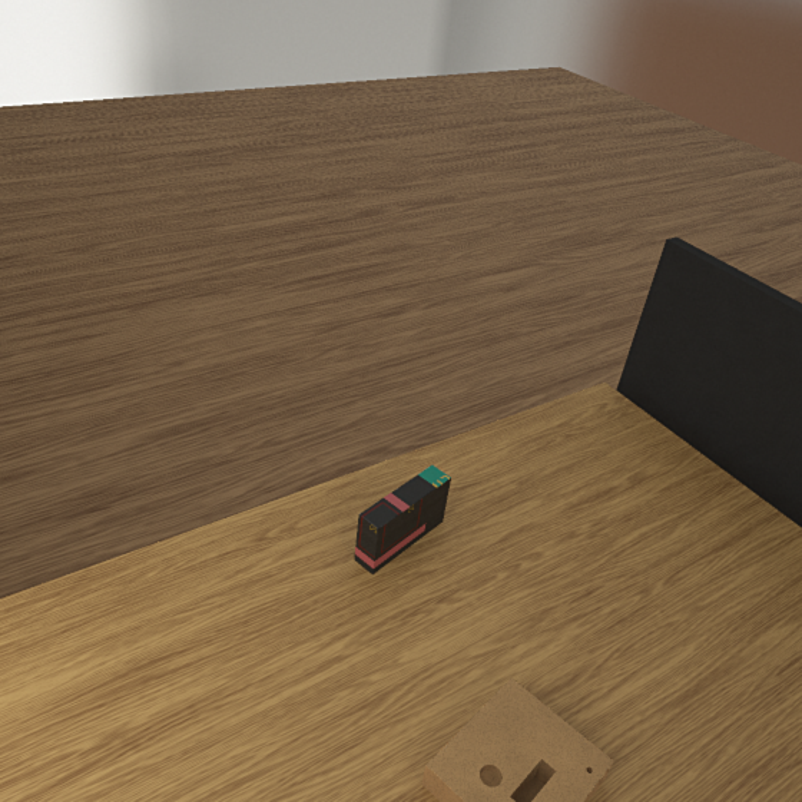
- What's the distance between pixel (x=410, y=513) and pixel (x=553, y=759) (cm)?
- about 24.7cm
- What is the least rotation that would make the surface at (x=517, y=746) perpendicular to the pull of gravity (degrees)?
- about 0°
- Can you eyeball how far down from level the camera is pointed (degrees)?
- about 37°
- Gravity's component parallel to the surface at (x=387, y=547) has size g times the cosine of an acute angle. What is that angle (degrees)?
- about 0°
